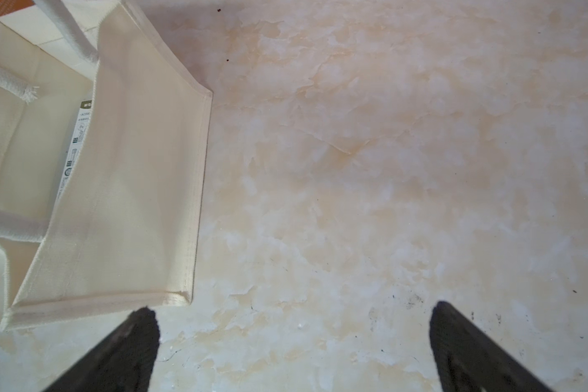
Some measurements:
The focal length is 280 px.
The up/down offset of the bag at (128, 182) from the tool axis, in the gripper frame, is 1 inch down.
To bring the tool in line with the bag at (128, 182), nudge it left.
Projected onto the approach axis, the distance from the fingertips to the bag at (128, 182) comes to 5 inches.
